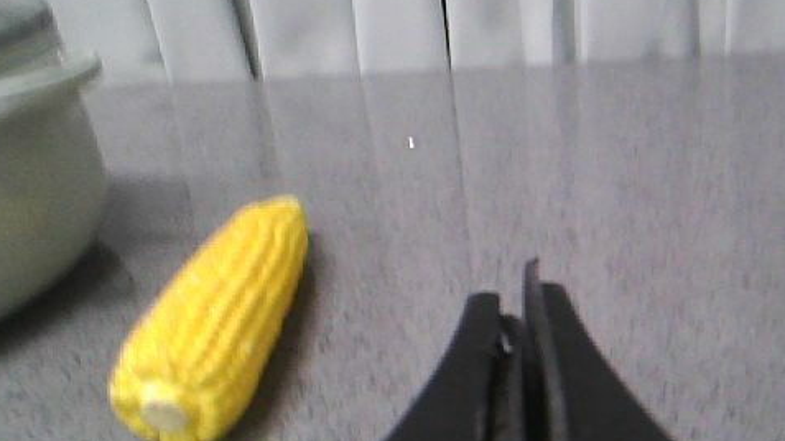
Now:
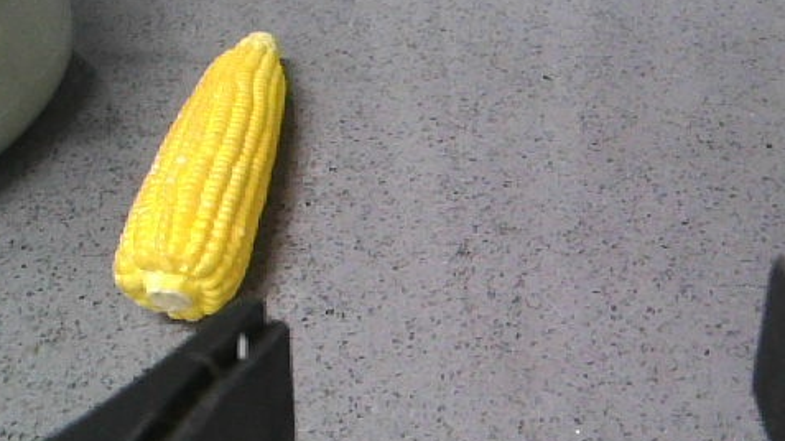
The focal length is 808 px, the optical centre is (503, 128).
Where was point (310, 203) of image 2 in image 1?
[323, 349]
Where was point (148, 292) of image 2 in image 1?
[144, 405]
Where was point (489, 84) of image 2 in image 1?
[513, 242]
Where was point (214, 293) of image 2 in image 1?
[213, 412]
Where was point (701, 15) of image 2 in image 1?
[724, 181]
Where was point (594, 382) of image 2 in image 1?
out of view
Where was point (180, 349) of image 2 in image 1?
on the gripper
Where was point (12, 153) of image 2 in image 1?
[27, 318]
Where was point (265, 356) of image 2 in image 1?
on the gripper
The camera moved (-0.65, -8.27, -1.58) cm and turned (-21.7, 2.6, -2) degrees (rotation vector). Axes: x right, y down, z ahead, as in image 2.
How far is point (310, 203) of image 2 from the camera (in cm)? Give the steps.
Same point in image 1: (323, 349)
Lens distortion: small
Without the rotation = (323, 349) rotated by (21.7, -2.6, 2) degrees = (287, 31)
Parallax in y = 31 - 203 = -172 px
Pixels from centre = 31 - 128 = -97 px
Depth = (focal length * move down - pixels from centre * move ahead) / parallax = (808 * (-8.27) - (-97) * (-1.58)) / (-172) = (-6682.16 - 153.26) / (-172) = -6835.42 / (-172) = 39.7 cm
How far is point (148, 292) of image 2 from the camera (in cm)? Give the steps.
Same point in image 1: (144, 405)
Lens distortion: small
Without the rotation = (144, 405) rotated by (21.7, -2.6, 2) degrees = (115, 78)
Parallax in y = 78 - 292 = -214 px
Pixels from centre = 78 - 128 = -50 px
Depth = (focal length * move down - pixels from centre * move ahead) / parallax = (808 * (-8.27) - (-50) * (-1.58)) / (-214) = (-6682.16 - 79) / (-214) = -6761.16 / (-214) = 31.6 cm
